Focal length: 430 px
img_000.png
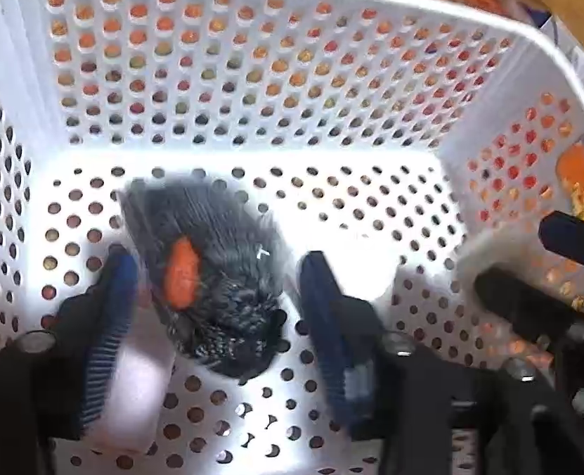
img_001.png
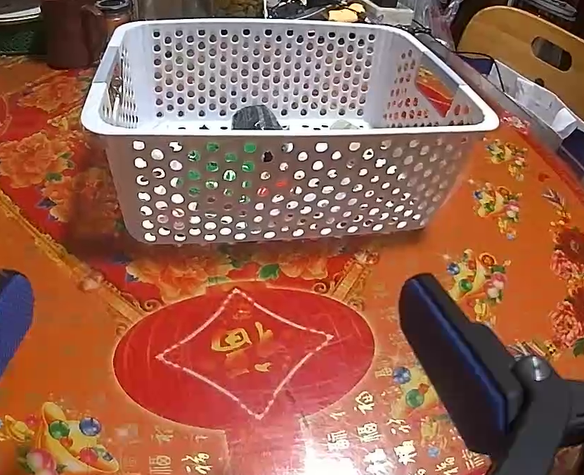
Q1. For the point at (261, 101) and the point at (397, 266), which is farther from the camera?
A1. The point at (261, 101)

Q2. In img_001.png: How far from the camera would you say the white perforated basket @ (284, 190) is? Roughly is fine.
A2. About 296 mm

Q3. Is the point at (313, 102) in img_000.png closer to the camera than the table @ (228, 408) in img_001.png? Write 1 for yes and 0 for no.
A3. 1

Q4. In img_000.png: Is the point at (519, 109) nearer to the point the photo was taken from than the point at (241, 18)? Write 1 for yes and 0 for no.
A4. 0

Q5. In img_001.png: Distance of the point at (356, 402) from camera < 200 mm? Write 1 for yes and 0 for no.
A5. 0

